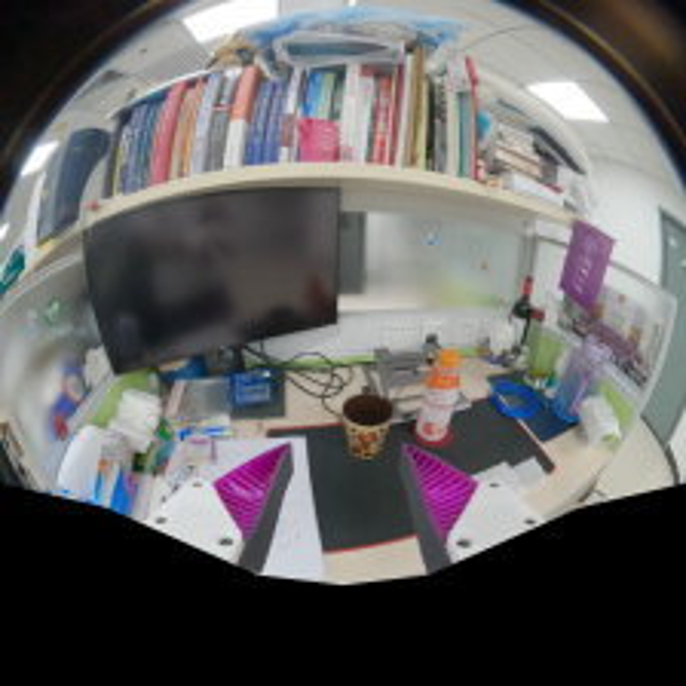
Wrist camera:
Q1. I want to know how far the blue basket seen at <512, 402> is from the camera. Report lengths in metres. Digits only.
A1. 0.598

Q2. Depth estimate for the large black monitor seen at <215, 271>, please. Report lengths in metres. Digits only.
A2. 0.469

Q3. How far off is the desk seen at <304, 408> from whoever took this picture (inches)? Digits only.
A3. 24.2

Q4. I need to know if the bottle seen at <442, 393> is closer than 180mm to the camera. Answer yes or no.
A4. no

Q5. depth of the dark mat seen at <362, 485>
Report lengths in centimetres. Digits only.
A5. 42.6

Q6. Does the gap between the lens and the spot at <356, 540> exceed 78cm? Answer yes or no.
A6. no

